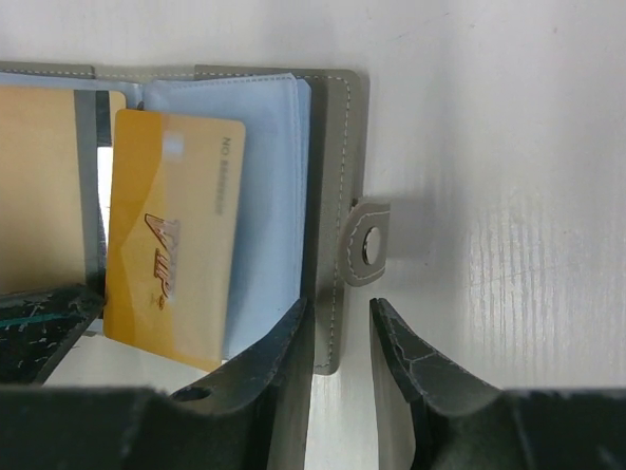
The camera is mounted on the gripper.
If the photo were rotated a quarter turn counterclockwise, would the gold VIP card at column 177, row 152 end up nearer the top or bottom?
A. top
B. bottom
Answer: B
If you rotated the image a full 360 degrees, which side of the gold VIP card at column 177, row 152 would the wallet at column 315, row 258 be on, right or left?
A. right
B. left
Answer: A
